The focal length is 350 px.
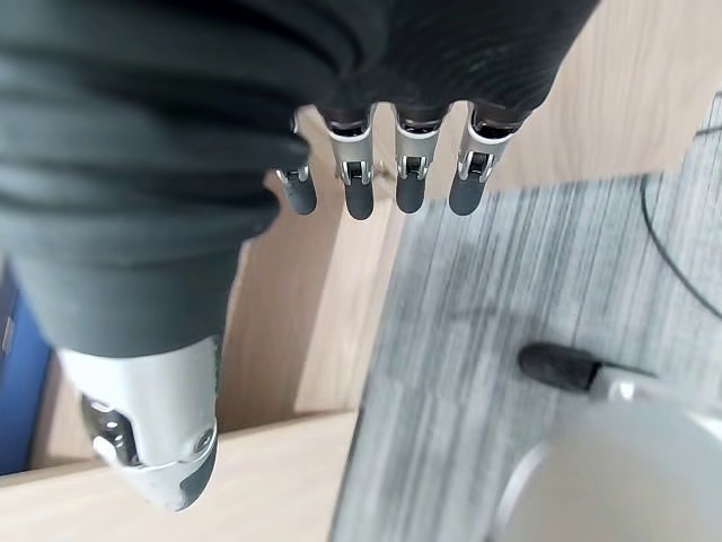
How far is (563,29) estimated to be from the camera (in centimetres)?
6.5

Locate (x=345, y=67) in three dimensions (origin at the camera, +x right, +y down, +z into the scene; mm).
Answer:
(1, -38, 62)

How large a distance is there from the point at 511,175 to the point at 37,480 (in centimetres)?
62.1

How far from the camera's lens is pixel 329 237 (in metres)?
0.739

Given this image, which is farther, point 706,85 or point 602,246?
point 602,246

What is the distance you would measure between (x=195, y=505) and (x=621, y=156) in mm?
655

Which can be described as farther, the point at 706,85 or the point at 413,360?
the point at 413,360

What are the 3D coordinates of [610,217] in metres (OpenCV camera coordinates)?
(0.427, -0.115, 0.566)

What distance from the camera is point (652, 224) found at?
0.537 meters

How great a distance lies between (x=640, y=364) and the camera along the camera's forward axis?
1.689 ft

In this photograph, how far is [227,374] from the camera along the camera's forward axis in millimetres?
789

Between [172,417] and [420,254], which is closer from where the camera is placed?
[172,417]

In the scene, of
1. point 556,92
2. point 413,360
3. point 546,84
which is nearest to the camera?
point 546,84

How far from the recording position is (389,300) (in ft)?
2.395

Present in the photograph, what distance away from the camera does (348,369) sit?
0.674 meters

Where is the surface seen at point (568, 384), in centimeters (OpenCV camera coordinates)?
(34.6, 14.5, 54.7)

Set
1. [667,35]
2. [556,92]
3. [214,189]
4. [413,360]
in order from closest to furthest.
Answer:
[214,189]
[667,35]
[556,92]
[413,360]

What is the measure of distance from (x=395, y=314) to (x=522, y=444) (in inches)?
12.03

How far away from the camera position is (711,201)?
50.6cm

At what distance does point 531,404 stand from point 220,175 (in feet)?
2.106

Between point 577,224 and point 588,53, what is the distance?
0.337m

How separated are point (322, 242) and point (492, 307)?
355mm

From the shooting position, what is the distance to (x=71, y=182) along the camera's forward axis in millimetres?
44
